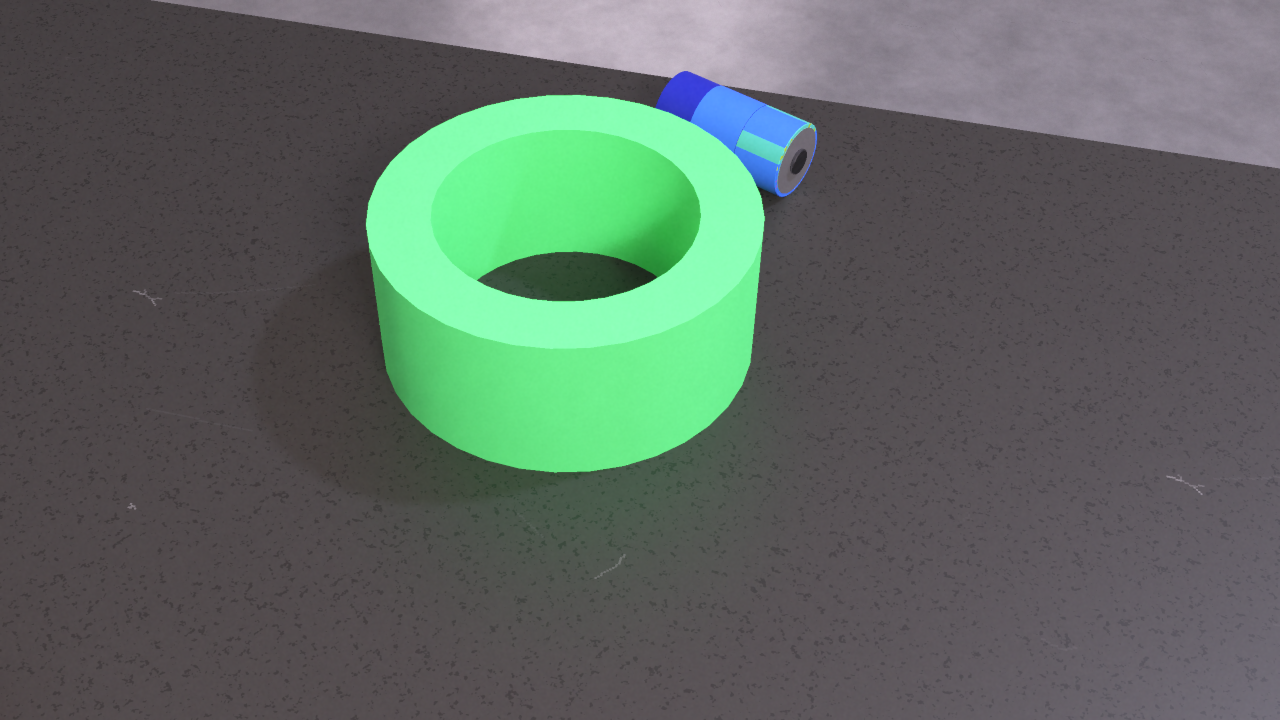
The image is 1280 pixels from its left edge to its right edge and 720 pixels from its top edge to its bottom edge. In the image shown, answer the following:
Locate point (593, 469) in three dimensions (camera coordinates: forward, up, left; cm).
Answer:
(42.9, -3.0, 1.3)

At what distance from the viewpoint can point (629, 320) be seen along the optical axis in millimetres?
403

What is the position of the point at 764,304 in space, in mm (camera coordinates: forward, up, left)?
(479, 17, -39)

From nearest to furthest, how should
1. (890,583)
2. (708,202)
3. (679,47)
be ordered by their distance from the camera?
(890,583) < (708,202) < (679,47)

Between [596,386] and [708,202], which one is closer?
[596,386]

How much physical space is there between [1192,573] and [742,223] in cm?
15.3

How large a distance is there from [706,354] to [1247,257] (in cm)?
19.8

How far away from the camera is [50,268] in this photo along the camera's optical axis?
1.591 ft

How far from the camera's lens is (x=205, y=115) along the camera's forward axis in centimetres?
54.4

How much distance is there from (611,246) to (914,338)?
0.10 metres

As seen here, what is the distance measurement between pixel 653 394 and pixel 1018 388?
115 mm

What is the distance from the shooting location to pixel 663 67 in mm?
1757

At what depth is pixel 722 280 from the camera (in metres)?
0.41

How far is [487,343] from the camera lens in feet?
1.31

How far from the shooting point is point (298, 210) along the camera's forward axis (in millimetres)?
507

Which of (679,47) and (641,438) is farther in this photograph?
(679,47)

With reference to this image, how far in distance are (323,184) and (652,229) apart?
119 mm

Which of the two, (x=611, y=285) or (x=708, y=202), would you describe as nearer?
(x=708, y=202)

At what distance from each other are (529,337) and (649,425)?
0.05m

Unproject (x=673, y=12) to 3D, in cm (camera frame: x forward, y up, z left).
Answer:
(183.9, 41.4, -4.0)

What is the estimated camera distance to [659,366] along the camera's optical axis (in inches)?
16.09

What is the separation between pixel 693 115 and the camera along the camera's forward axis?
1.682ft

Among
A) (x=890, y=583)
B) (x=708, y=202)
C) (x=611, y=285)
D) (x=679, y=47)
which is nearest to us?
(x=890, y=583)
